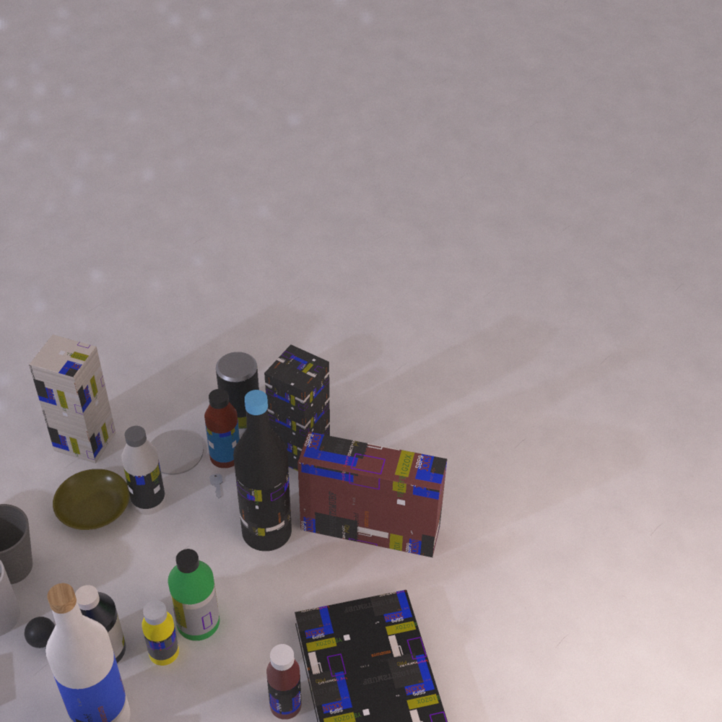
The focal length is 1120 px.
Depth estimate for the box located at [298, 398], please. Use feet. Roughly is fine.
5ft
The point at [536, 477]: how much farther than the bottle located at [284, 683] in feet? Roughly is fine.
1ft
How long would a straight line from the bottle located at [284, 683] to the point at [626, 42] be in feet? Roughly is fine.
6ft
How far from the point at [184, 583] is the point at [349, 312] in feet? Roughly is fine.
2ft
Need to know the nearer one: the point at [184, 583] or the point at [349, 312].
the point at [184, 583]
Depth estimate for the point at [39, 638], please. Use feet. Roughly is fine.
5ft
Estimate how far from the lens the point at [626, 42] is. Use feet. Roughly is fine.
9ft
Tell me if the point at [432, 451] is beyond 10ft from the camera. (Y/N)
N
